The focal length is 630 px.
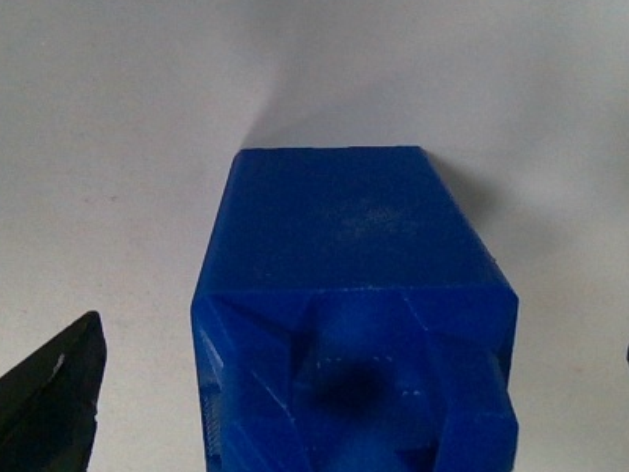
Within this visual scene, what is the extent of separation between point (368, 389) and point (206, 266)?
0.028m

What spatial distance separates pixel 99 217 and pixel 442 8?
9.2 centimetres

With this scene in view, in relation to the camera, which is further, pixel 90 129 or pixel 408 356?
pixel 90 129

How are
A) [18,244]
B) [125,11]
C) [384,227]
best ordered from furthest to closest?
[18,244] → [125,11] → [384,227]

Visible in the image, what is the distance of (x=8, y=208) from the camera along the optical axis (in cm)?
14.7

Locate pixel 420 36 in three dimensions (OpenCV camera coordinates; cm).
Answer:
(2.3, -4.3, 13.4)

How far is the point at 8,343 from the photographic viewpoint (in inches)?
6.42

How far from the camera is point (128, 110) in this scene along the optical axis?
13.7 cm

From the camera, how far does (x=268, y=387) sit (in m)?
0.074

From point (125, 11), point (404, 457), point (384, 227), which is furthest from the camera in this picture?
point (125, 11)

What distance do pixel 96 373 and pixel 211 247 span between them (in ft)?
0.086

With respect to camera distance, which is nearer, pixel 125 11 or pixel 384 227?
pixel 384 227

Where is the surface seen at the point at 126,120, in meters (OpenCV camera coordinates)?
(-0.042, -0.026, 0.138)

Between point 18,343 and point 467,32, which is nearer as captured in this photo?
point 467,32

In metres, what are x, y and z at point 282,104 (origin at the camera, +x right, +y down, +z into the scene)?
(-0.007, -0.029, 0.139)

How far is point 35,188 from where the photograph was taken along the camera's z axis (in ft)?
0.474

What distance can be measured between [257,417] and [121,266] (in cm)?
9.3

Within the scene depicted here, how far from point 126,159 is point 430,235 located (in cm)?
7.7

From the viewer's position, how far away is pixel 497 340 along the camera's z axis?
0.274ft

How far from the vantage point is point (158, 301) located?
0.522 ft

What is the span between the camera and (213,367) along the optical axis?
7.9cm

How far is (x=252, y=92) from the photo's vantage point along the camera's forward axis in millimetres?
137

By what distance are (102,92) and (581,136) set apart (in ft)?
0.362
